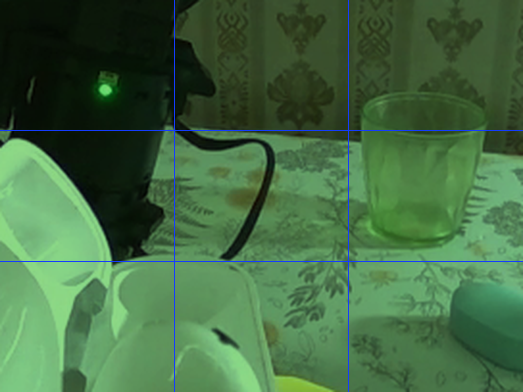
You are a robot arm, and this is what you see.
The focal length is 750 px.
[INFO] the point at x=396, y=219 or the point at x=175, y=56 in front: The point at x=175, y=56.
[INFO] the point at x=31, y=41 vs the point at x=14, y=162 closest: The point at x=14, y=162.
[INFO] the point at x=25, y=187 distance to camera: 8.8 cm.
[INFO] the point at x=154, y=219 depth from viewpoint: 31.4 cm.
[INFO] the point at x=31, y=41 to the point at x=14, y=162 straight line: 19.5 cm.
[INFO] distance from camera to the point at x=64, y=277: 8.5 cm.
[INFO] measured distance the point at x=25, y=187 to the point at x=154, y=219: 22.7 cm.
